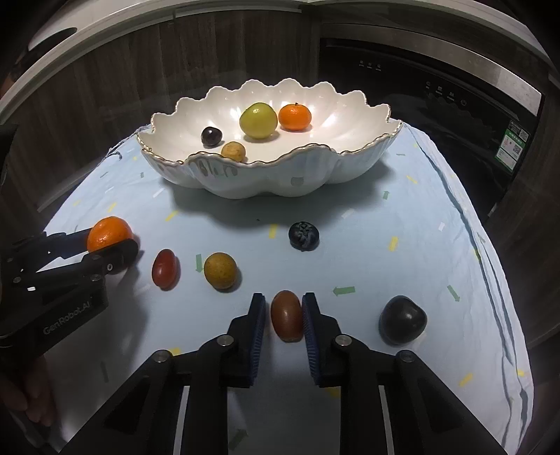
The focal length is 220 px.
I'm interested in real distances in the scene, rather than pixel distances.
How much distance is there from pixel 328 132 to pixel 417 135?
164 mm

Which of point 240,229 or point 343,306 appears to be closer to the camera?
point 343,306

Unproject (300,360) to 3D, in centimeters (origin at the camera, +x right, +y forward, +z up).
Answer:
(1.0, 10.7, -6.6)

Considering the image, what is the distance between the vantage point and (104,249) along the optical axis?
114 mm

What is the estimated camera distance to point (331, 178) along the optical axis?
159 millimetres

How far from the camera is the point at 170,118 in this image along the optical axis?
22.2 centimetres

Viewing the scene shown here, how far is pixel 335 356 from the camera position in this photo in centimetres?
6.9

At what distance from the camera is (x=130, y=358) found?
99 millimetres

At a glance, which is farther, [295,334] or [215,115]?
[215,115]

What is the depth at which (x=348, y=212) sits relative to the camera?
17.9cm

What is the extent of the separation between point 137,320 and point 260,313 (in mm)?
93

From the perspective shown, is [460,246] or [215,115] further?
[215,115]

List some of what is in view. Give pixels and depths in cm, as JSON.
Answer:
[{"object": "brown oval fruit", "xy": [287, 315], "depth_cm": 11.0}]

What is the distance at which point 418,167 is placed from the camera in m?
0.229

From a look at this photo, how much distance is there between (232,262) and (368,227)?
0.110m

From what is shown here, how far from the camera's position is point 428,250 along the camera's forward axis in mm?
149

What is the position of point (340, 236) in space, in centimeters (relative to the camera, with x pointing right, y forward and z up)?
(4.5, 16.3, 0.4)

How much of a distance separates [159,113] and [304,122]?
0.193 m
